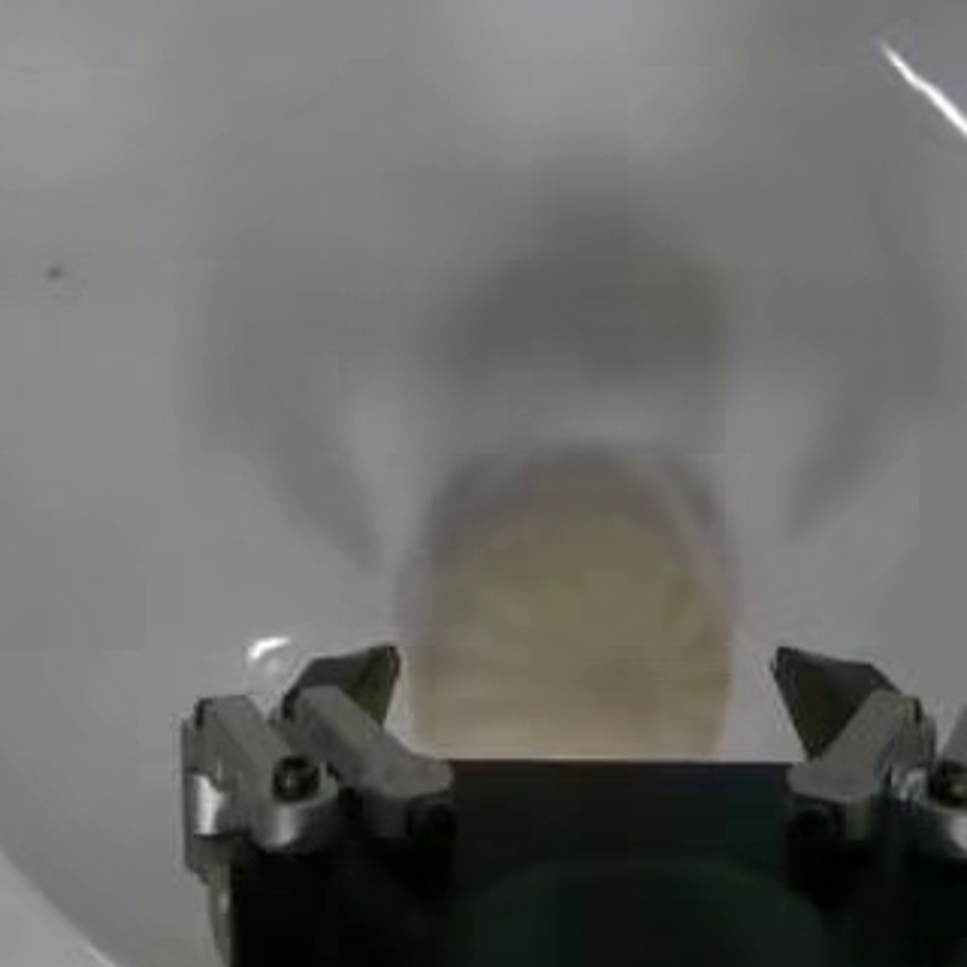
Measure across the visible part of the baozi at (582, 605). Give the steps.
Actual size ≈ 8.1 cm
Opposite edges: (424, 605), (729, 605)
Size in pixels = 729 - 424 = 305 px
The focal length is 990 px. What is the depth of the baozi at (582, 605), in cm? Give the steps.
Depth = focal length · actual size / size in pixels = 990 · 8.1 / 305 = 26.3 cm
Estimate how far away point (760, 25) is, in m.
0.258
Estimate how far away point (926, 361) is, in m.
0.271
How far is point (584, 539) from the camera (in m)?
0.259
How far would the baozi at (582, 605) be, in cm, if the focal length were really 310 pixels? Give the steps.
Depth = focal length · actual size / size in pixels = 310 · 8.1 / 305 = 8.2 cm
